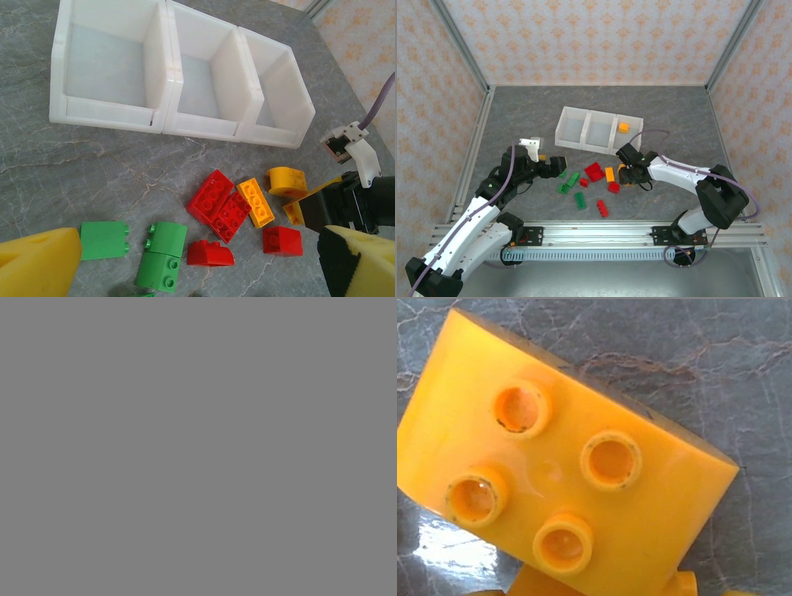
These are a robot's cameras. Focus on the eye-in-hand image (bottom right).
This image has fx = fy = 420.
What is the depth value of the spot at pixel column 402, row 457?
Roughly 7.3 centimetres.
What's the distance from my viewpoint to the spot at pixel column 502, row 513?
Roughly 6.9 centimetres.
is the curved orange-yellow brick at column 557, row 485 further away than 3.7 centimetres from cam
Yep.
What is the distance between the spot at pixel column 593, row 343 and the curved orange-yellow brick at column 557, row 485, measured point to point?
Roughly 4.6 centimetres.
